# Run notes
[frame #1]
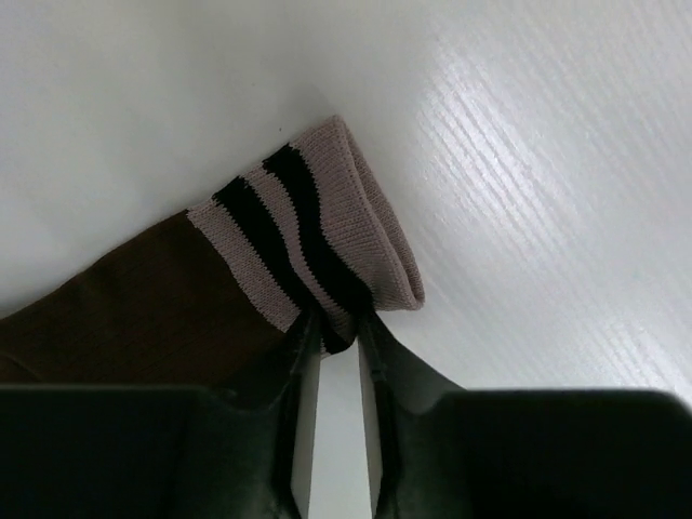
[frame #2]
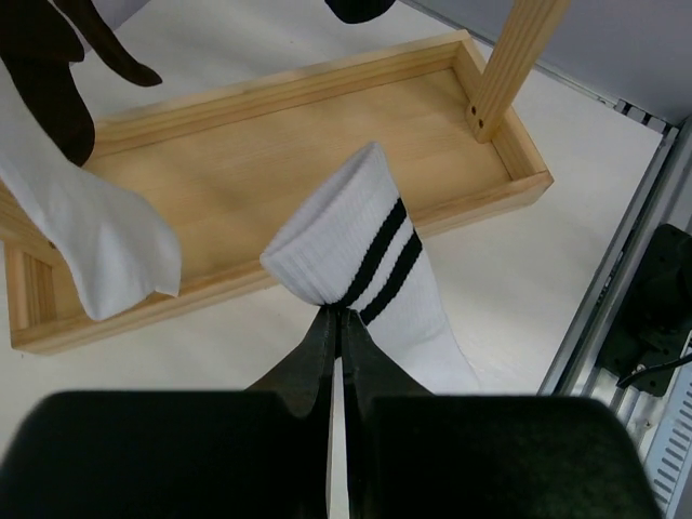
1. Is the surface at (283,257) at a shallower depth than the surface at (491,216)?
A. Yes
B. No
A.
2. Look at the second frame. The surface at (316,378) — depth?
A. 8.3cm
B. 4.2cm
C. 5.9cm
A.
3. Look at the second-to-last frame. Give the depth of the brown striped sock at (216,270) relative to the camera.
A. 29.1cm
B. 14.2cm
B.
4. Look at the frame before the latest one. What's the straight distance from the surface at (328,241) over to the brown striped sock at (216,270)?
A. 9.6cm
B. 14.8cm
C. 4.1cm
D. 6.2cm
C.
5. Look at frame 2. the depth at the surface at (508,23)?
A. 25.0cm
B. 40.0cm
B.
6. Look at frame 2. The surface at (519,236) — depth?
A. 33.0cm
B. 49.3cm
B.
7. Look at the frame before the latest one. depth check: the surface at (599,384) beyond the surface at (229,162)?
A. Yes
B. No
A.
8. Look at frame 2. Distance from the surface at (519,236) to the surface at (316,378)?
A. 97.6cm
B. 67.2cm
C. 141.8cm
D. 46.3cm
D.
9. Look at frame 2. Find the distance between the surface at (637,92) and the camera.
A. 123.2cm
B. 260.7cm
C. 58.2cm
C.
